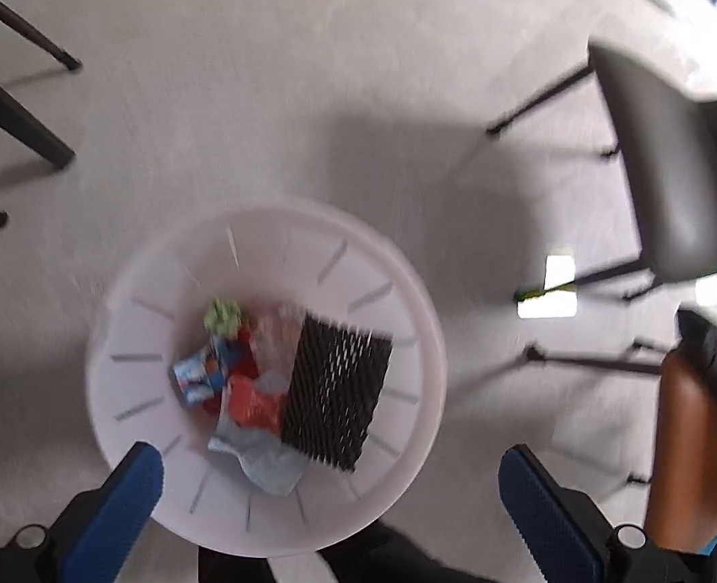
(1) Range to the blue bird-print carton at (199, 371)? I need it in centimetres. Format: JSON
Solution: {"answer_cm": 39.3}
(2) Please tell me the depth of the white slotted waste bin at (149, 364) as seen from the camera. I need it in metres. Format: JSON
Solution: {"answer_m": 0.327}
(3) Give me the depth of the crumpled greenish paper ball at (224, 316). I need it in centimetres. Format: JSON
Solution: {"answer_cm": 43.5}
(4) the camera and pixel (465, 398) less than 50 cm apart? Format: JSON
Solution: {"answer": false}
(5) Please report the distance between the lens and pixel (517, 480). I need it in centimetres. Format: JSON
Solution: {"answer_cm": 9.8}
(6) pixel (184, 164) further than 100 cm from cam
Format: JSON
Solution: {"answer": false}
